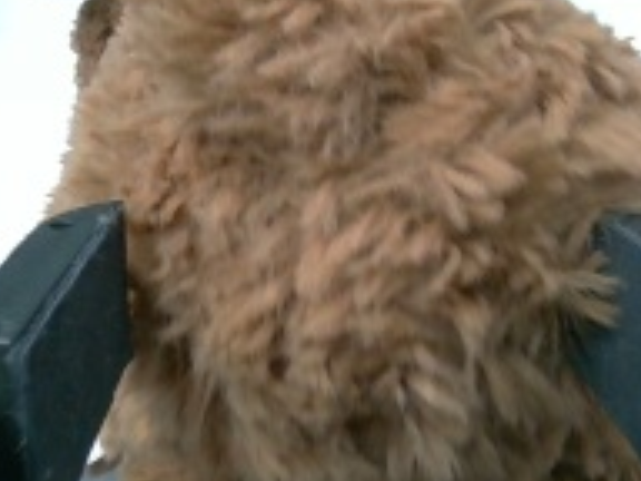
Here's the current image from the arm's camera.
When you look at this picture and think about how far things are from the camera, which would you say is nearer, pixel (38,268) or pixel (168,168)?
=> The nearer one is pixel (38,268).
how far away is pixel (459,45) from the camera in this shot
=> That's 3.6 inches.
Quick check: how far is pixel (382,352) from pixel (168,168)?
=> I'd say 1.7 inches.
